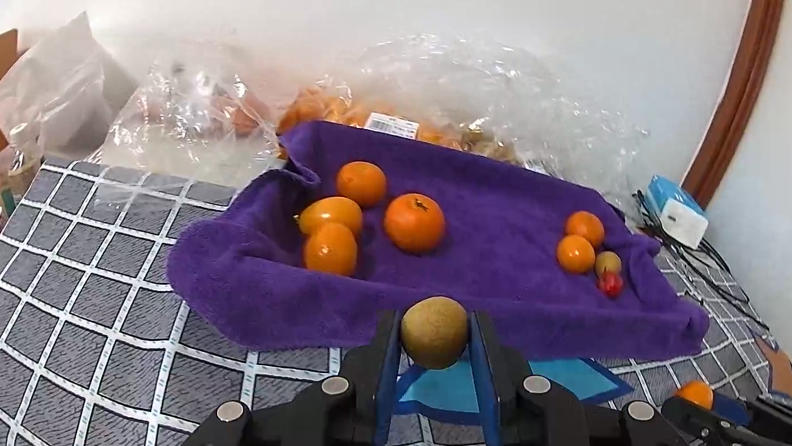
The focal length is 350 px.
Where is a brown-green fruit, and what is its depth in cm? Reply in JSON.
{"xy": [434, 331], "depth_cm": 10.8}
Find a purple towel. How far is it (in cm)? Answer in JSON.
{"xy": [496, 200], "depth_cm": 35.4}
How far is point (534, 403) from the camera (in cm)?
7.0
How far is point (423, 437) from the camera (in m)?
0.14
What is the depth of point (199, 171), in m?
0.23
